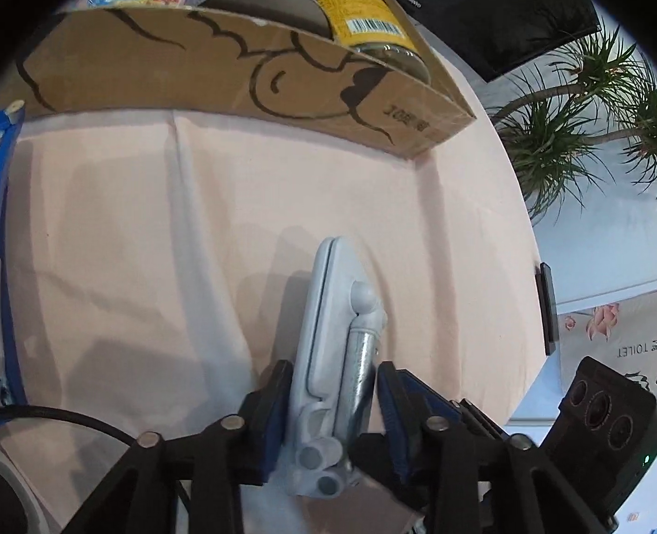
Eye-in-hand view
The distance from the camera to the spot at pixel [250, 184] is 15 centimetres.
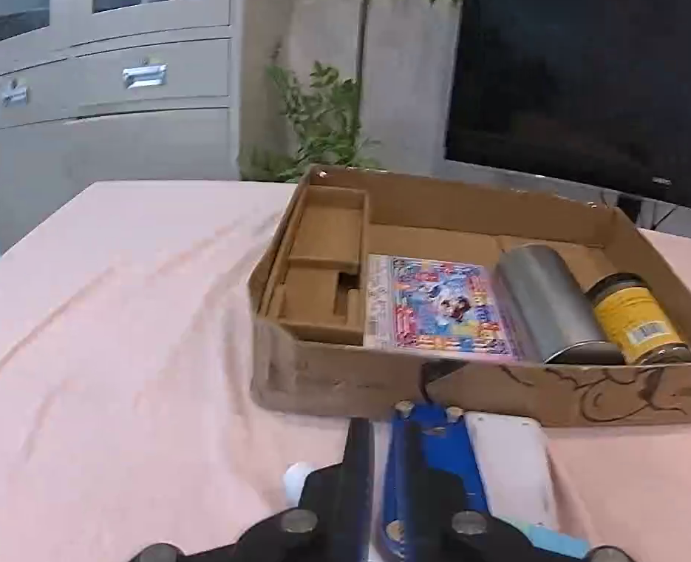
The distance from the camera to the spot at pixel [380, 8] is 101 centimetres.
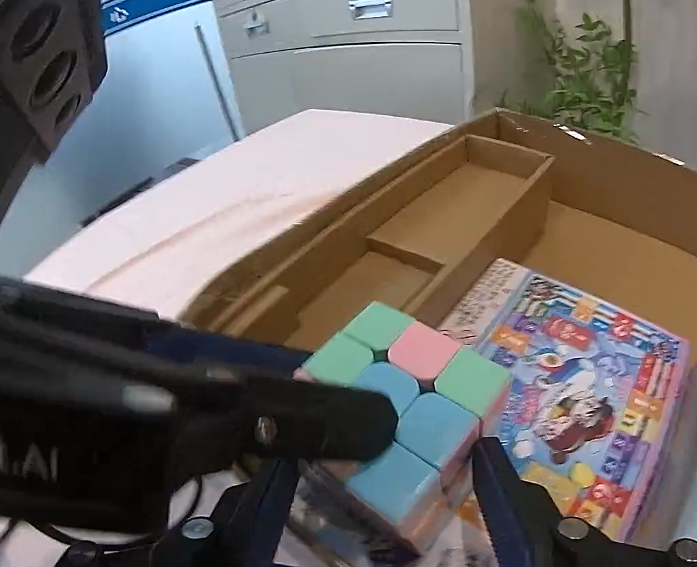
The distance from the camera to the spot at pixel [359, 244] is 25 centimetres.
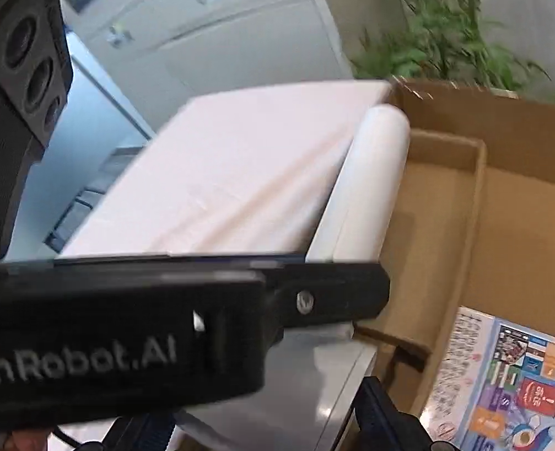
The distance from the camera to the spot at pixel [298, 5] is 51 centimetres.
